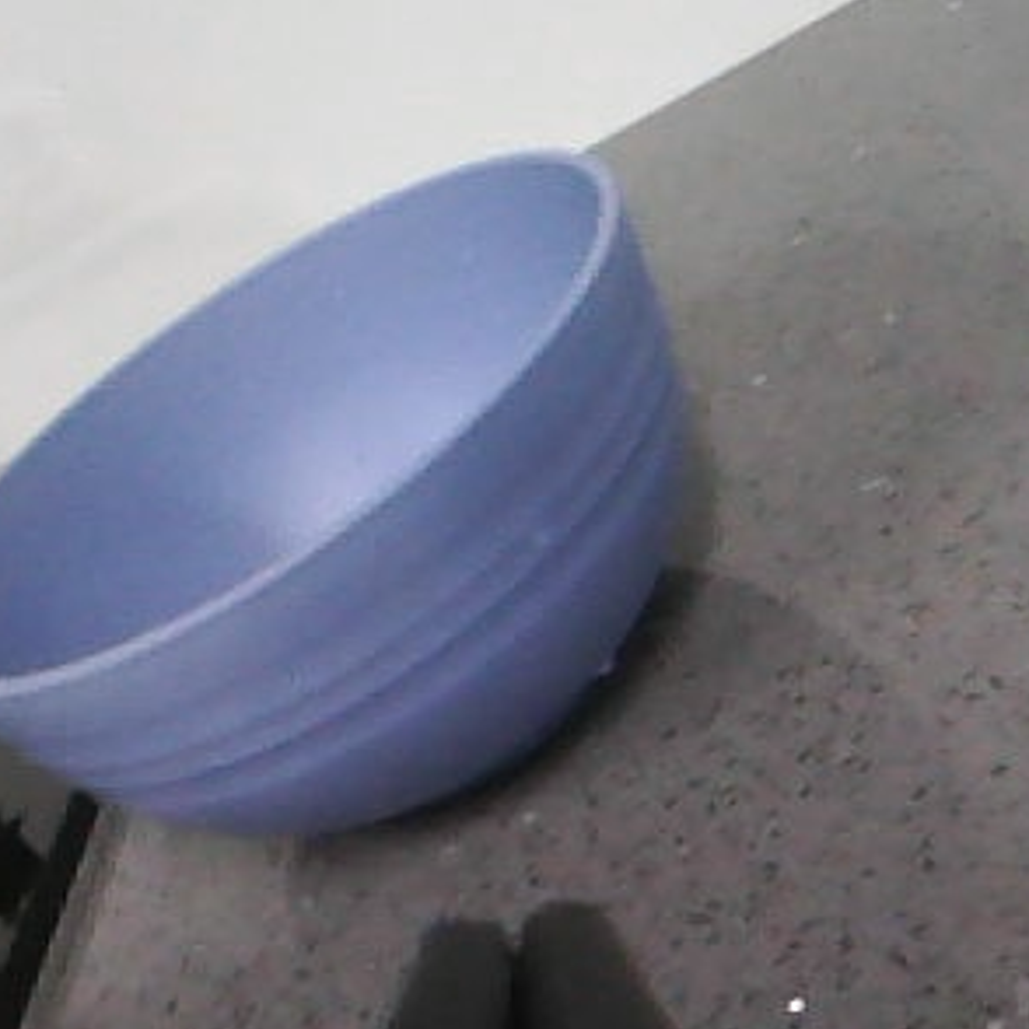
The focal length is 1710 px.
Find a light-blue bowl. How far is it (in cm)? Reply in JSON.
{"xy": [316, 565], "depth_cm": 23.2}
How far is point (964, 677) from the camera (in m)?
0.260
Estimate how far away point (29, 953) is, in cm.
33.8
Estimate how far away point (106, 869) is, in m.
0.354
